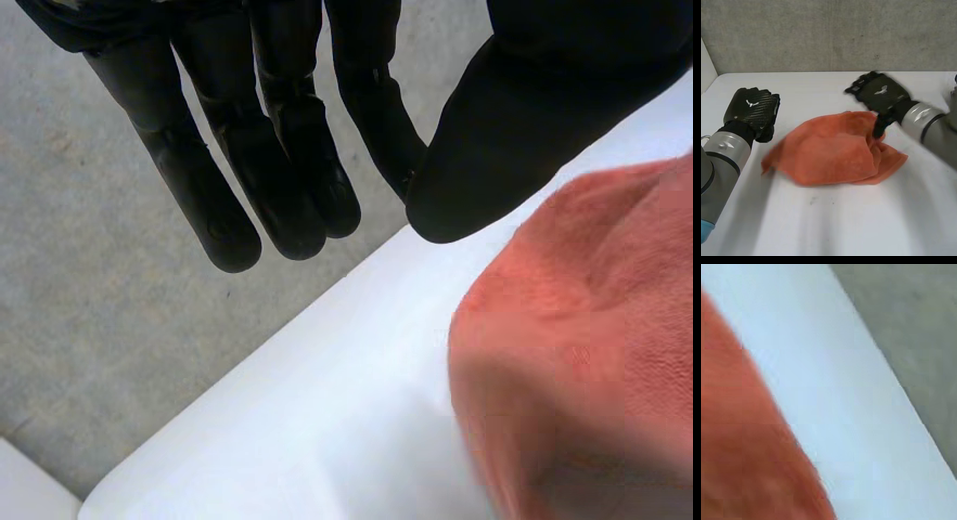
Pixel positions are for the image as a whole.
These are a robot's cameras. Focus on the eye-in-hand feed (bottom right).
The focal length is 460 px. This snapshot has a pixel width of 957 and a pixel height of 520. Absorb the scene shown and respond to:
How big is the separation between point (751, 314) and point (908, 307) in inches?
12.44

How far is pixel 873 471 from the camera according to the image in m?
0.476

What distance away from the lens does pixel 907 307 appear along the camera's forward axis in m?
0.725

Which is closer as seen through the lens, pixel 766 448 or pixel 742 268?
pixel 766 448

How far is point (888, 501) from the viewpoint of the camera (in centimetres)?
45.9

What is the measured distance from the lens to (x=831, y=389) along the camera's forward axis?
0.520 meters

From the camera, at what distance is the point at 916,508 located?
49.7 cm

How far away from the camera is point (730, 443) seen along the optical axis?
0.295 meters

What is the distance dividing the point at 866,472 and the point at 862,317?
37.5 centimetres

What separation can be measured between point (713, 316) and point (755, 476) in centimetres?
12.7

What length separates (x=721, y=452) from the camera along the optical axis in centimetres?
28.8

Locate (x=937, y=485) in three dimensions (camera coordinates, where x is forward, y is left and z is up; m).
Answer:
(0.578, -0.133, -0.114)

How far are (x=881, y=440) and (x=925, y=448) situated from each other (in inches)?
4.78

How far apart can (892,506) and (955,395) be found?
0.836 feet

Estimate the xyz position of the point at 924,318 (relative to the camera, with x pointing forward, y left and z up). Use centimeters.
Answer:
(70.4, -14.6, 11.3)

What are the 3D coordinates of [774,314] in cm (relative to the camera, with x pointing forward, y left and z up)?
(53.1, 6.4, 9.0)

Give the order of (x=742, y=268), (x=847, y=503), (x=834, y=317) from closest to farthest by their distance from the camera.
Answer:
(x=847, y=503) → (x=742, y=268) → (x=834, y=317)

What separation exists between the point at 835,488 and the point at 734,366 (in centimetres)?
14.9

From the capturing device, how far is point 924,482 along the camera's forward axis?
21.94 inches

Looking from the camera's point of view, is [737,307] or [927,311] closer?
[737,307]

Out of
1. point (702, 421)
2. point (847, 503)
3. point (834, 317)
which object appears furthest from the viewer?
point (834, 317)

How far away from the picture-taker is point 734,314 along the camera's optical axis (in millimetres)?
462
